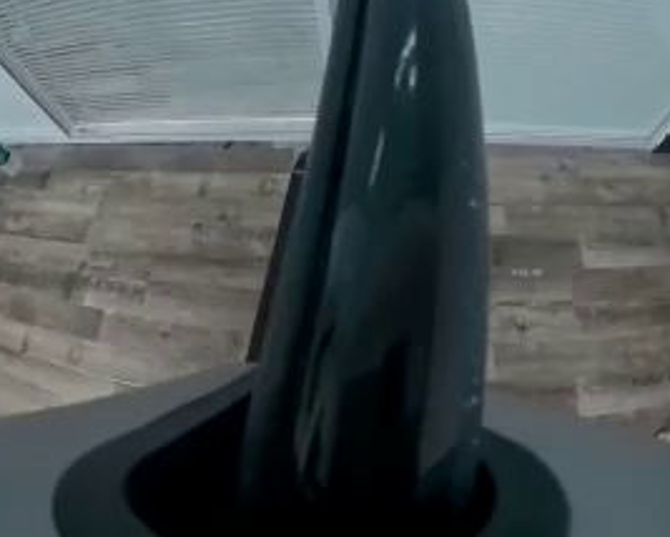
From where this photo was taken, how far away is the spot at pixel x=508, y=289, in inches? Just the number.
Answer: 45.5
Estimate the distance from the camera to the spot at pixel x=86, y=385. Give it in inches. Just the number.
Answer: 44.3
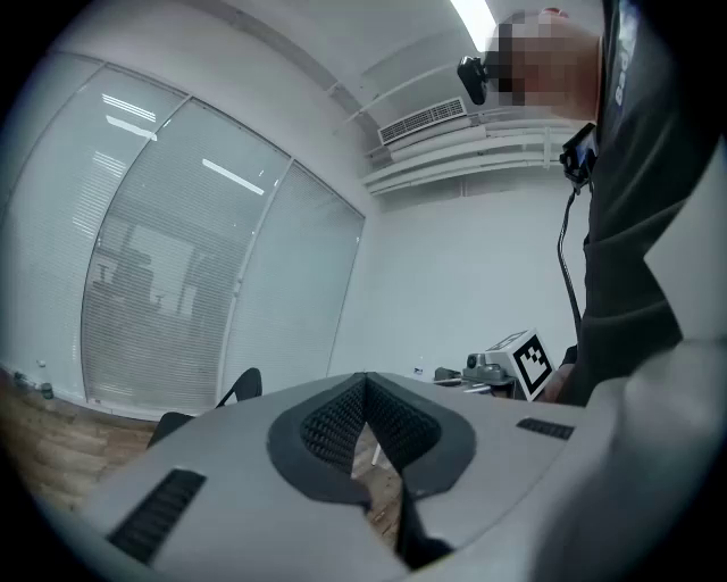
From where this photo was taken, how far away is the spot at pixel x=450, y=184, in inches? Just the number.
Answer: 74.0
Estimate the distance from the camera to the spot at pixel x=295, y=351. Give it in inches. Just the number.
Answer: 63.8
